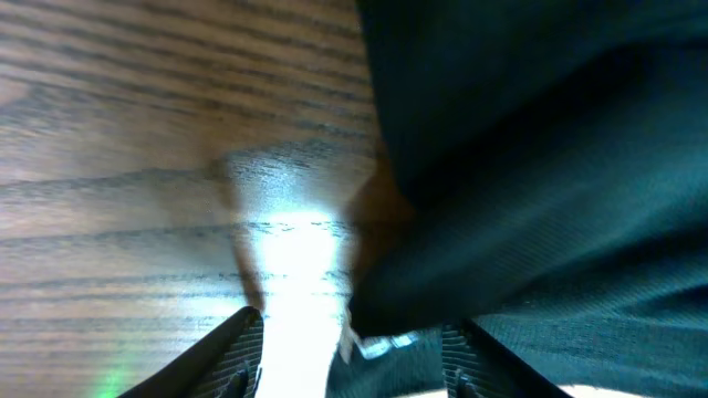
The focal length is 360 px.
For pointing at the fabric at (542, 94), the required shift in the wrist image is up.
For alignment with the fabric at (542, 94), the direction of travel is right.
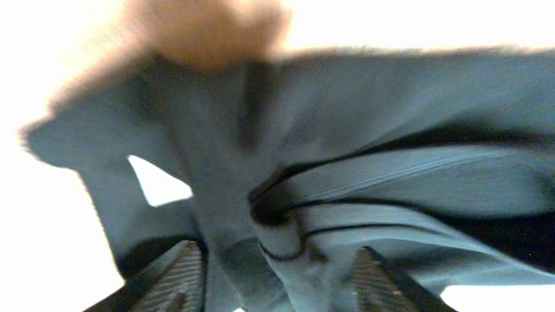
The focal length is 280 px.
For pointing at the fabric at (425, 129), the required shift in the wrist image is up.
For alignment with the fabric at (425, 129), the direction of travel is right.
